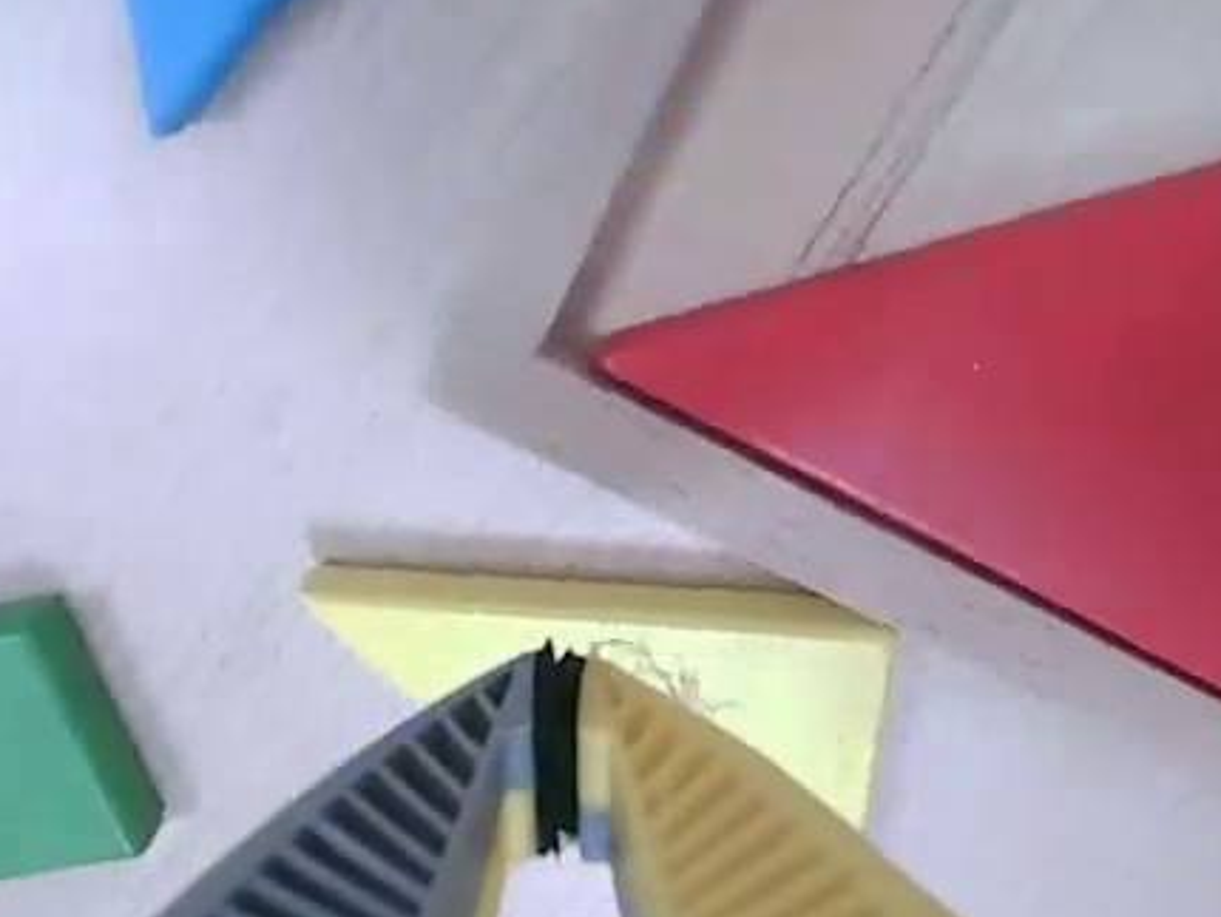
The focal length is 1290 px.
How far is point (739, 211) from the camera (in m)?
0.131
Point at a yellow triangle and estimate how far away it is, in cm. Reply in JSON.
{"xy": [785, 671], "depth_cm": 15.0}
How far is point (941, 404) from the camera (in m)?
0.137
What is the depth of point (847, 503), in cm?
14.4
